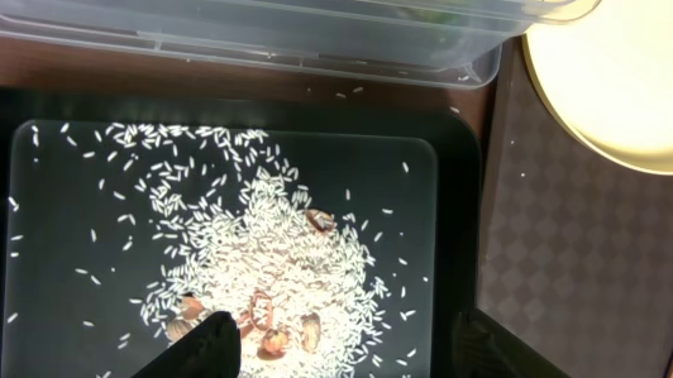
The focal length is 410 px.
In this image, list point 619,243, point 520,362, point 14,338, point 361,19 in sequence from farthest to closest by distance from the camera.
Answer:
point 619,243 → point 14,338 → point 361,19 → point 520,362

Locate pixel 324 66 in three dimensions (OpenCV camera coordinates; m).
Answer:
(-0.007, -0.073, 0.244)

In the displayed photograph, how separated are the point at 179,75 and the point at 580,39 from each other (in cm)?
25.1

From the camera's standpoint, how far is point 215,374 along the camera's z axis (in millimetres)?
79

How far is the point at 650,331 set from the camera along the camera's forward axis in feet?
0.869

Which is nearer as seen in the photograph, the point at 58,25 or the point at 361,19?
the point at 361,19

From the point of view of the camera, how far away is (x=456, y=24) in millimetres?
173

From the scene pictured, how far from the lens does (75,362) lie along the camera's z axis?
23.5cm

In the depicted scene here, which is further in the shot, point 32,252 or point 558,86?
point 558,86

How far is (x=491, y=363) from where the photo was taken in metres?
0.073

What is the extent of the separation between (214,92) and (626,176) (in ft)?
0.878

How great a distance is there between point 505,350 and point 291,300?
0.612ft

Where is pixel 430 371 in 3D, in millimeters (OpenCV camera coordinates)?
(58, 113, 253)

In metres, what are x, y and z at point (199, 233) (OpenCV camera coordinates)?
(-0.080, 0.026, 0.240)

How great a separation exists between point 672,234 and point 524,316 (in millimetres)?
116

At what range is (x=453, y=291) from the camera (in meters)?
0.244

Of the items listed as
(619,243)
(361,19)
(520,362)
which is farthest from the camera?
(619,243)

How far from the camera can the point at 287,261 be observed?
244 millimetres

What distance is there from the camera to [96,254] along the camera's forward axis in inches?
9.29

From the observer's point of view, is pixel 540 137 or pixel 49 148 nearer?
pixel 49 148

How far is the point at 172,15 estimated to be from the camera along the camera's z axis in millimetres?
206

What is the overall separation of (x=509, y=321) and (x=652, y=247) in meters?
0.110

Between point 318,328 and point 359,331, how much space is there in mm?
25
